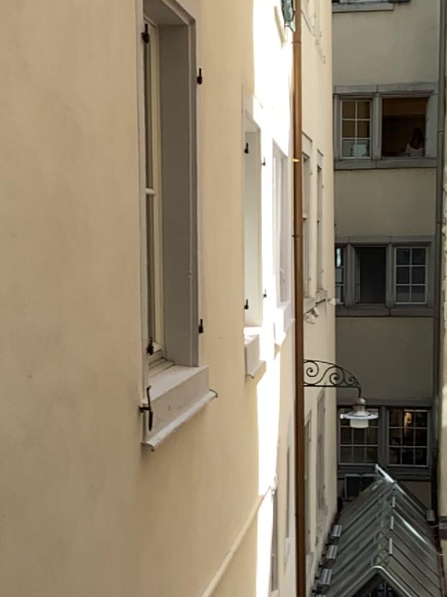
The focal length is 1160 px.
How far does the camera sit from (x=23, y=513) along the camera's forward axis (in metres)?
2.84

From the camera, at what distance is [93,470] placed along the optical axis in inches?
140

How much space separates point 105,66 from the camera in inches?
146

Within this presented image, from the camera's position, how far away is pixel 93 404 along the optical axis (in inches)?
139

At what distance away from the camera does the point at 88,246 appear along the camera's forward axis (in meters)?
3.46

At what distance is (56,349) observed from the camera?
3.11 meters
